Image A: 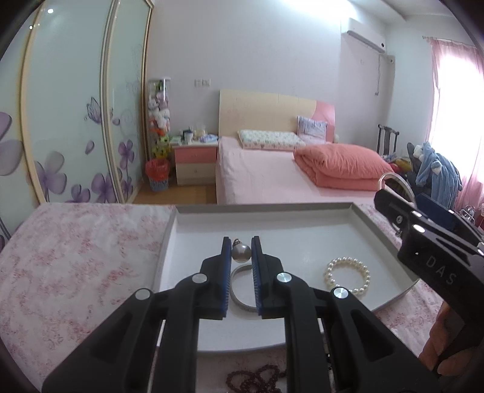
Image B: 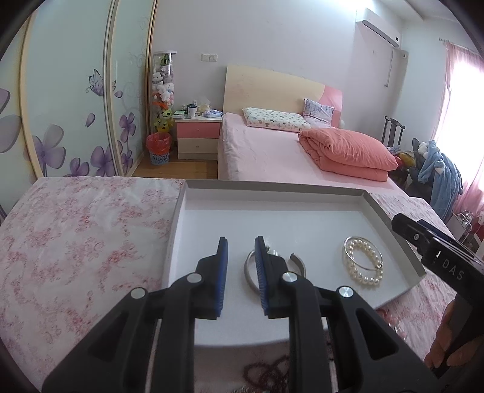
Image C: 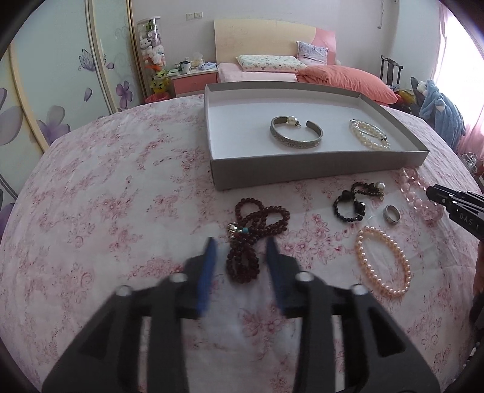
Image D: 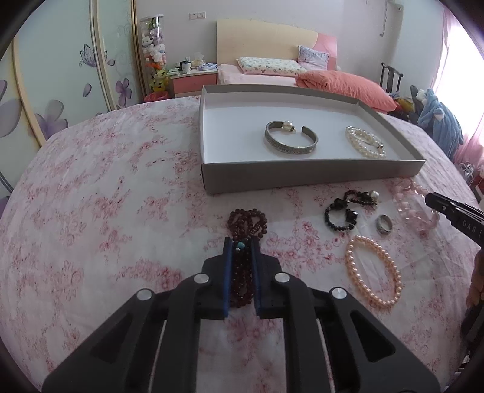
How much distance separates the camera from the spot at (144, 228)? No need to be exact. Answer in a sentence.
It's about 134 mm away.
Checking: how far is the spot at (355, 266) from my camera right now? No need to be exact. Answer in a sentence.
The camera is 118 mm from the spot at (355, 266).
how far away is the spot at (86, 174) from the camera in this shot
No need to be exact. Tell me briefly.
Roughly 172 mm from the viewpoint.
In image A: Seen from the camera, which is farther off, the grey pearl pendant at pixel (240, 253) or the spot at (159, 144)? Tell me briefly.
Looks like the spot at (159, 144).
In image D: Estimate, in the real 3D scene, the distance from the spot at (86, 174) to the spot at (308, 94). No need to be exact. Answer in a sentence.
It's about 373 mm.
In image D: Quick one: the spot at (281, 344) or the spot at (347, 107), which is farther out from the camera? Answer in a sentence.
That would be the spot at (347, 107).
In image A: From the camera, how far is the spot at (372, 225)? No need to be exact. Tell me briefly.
Estimated at 260 mm.
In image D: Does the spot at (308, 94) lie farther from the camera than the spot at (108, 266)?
Yes.
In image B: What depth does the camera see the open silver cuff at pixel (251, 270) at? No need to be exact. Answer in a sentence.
It's 184 mm away.
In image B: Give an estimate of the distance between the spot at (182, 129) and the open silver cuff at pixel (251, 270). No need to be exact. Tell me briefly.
Best guess: 1774 mm.
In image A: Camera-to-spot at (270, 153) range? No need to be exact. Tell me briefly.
1624 mm, roughly.
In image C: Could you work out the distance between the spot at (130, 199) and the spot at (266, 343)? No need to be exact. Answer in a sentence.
My estimate is 163 mm.
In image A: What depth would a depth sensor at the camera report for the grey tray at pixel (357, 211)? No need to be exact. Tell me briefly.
300 mm, roughly.
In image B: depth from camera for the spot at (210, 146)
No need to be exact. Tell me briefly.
Maybe 1825 mm.
